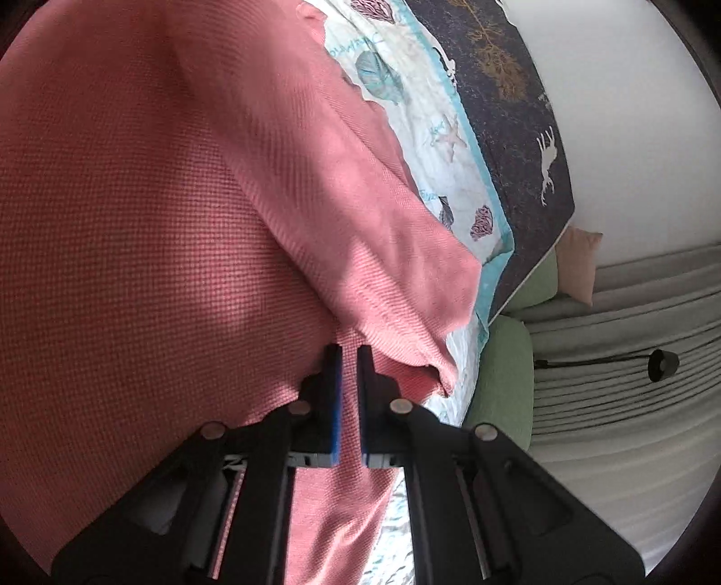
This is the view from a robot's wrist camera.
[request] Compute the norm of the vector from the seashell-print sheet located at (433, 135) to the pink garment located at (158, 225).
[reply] It comes to 521mm.
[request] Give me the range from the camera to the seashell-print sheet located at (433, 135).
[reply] Maybe 456mm.
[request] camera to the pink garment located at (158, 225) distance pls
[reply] The camera is 66mm from the pink garment located at (158, 225).
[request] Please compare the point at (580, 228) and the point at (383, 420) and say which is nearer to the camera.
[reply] That would be the point at (383, 420).
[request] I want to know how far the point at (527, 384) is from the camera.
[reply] 812mm from the camera.
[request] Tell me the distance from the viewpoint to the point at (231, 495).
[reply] 53mm.
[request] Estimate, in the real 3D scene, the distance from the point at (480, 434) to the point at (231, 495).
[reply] Roughly 70mm.
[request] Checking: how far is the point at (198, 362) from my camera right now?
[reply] Looks like 71mm.
